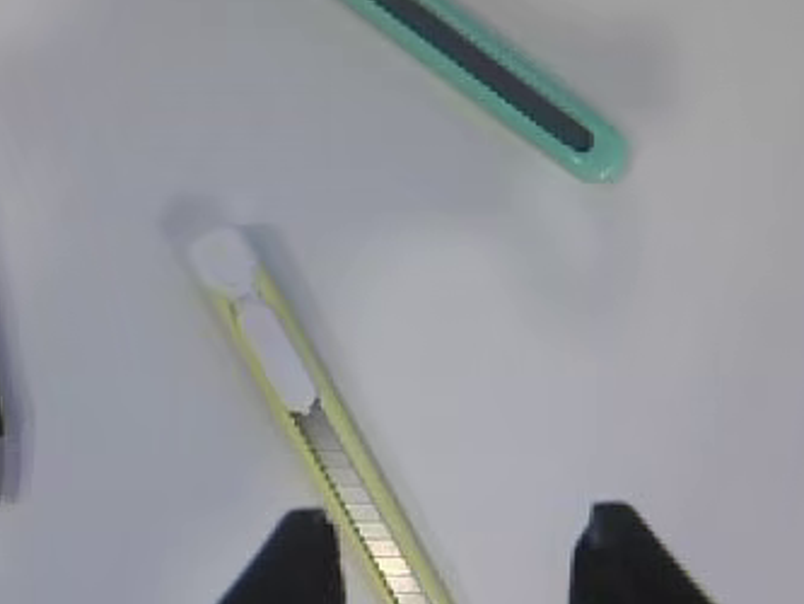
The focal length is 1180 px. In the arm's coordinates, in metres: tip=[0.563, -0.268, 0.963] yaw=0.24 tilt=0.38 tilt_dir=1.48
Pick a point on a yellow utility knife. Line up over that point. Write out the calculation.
Yellow utility knife: at (310, 411)
Going straight down, the gripper lands at: (347, 350)
Offset right in the image ≈ -0.009 m
Offset up in the image ≈ -0.013 m
Image right, in the arm's axes = (cos(yaw), sin(yaw)) = (cos(0.24), sin(0.24)) = (0.971, 0.238)
Image up, in the arm's axes = (-sin(yaw), cos(yaw)) = (-0.238, 0.971)
Move = offset right × image right + offset up × image up = -0.009 × (0.971, 0.238) + (-0.013) × (-0.238, 0.971) = (-0.006, -0.015) m
New position = tip + move = (0.563, -0.268) + (-0.006, -0.015) = (0.557, -0.283) m
Distance to move = √((-0.006)² + (-0.015)²) = 0.016 m
Lined up before moving (within 0.02 m)? 0.016 < 0.02, so yes
